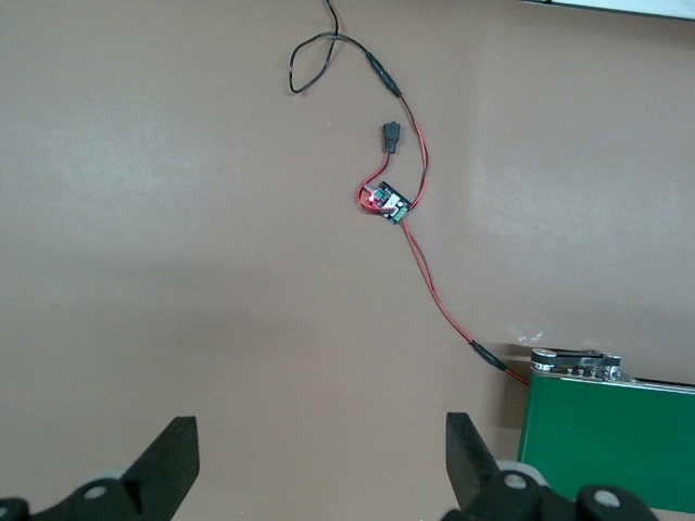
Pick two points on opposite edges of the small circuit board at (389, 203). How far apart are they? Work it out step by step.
Actual size: about 5.0 cm
Edges: (373, 190), (403, 215)
Apparent size = sqrt((403 - 373)^2 + (215 - 190)^2) = 39 px
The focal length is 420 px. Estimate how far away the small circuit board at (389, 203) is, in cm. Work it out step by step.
Depth = focal length * actual size / apparent size = 420 * 5.0 / 39 = 53.8 cm
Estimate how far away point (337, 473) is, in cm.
58.7
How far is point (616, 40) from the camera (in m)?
0.53
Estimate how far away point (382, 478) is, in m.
0.59
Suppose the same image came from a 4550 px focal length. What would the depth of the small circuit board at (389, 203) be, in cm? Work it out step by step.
Depth = focal length * actual size / apparent size = 4550 * 5.0 / 39 = 583.3 cm
